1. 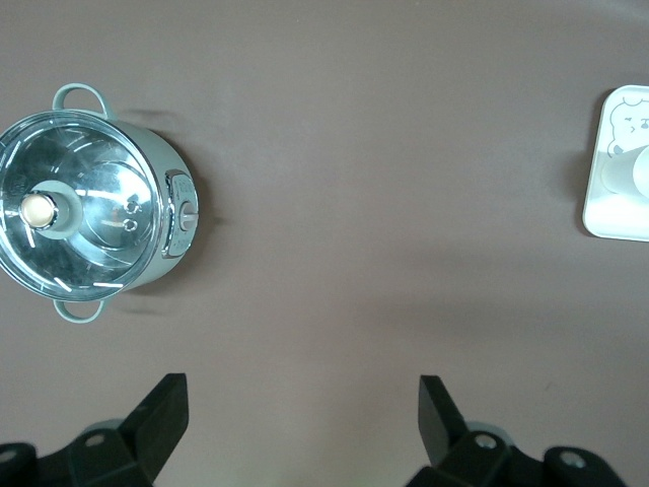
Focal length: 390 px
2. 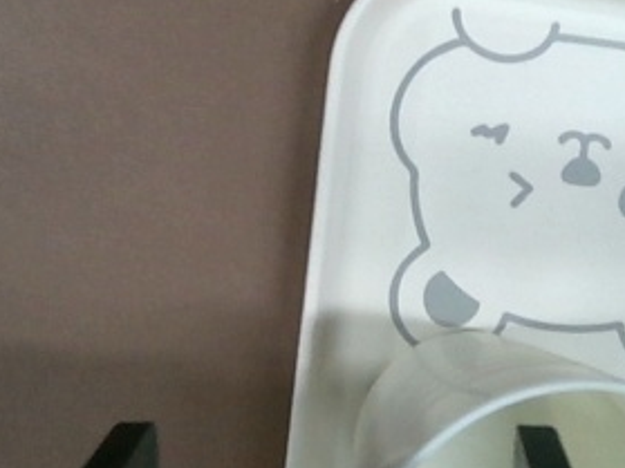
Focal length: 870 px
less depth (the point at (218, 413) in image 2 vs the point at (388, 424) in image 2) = The point at (388, 424) in image 2
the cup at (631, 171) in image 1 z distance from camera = 51.5 cm
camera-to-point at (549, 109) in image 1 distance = 57.7 cm
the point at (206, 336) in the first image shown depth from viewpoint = 64.6 cm
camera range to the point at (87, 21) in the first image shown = 58.7 cm
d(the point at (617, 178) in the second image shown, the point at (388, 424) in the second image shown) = 9.4 cm
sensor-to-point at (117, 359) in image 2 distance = 22.3 cm
